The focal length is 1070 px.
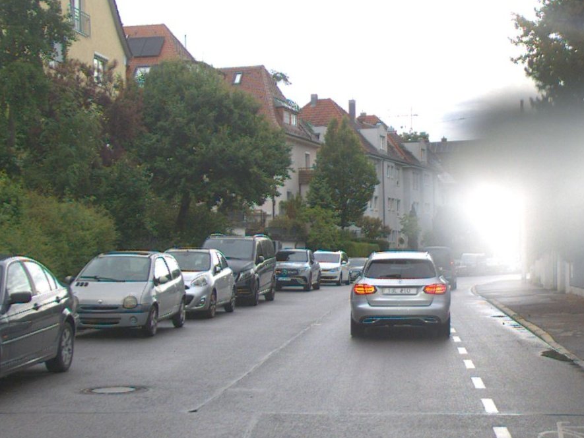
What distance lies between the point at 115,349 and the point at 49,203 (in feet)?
41.3

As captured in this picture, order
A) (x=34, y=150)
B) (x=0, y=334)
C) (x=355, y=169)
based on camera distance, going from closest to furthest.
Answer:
(x=0, y=334) < (x=34, y=150) < (x=355, y=169)

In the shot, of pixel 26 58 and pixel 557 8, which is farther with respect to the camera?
pixel 26 58

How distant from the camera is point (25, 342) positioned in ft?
40.6

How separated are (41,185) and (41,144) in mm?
3736

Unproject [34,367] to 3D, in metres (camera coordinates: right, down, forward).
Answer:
(-2.91, 1.62, 12.64)

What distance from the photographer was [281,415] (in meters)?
10.1

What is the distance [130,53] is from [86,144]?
2291cm

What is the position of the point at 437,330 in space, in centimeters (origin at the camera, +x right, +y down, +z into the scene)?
(251, 184, 1819)

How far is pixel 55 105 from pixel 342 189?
4628cm

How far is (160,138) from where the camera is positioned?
4393cm

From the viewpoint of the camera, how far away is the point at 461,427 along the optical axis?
933cm

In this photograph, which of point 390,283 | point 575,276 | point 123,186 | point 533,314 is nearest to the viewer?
point 390,283

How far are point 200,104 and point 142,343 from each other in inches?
1028

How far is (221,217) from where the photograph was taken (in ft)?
167

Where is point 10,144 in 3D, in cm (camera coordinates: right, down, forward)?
(-822, -208, 3281)

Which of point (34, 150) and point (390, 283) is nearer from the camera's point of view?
point (390, 283)

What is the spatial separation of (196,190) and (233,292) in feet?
56.0

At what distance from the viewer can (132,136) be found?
38064 mm

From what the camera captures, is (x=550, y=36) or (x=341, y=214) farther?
(x=341, y=214)

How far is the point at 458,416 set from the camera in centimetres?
986

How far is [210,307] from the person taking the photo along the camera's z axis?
24.6m

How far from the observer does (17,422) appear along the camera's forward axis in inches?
398
